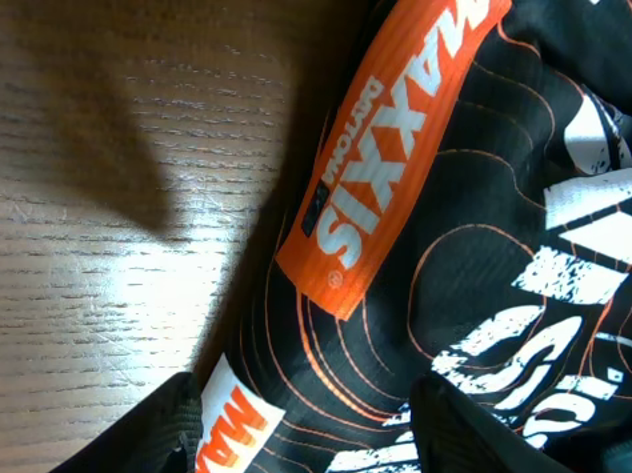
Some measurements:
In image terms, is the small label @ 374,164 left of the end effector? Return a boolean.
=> False
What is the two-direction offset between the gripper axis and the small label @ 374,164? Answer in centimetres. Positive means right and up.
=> [1, 5]
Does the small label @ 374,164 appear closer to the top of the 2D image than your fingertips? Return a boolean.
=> True
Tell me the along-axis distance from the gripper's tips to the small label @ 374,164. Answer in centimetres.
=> 1
